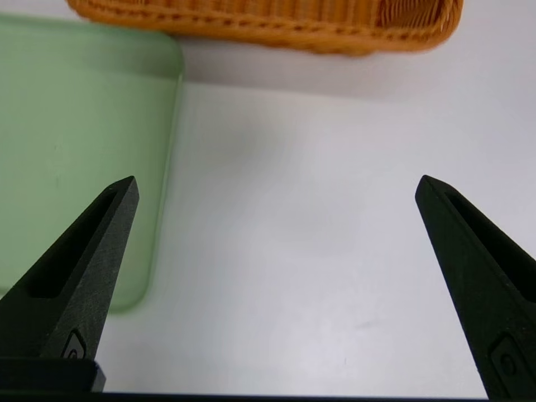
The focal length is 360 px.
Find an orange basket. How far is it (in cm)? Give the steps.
Pixel: (349, 27)
Opposite edges: (135, 27), (455, 27)
Size in pixels = 455 - 135 = 320 px
Physical size ~ 23.3 cm
Distance = focal length * physical size / size in pixels = 360 * 23.3 / 320 = 26.2 cm
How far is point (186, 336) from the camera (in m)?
0.333
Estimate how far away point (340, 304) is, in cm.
33.1
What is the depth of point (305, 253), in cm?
33.5
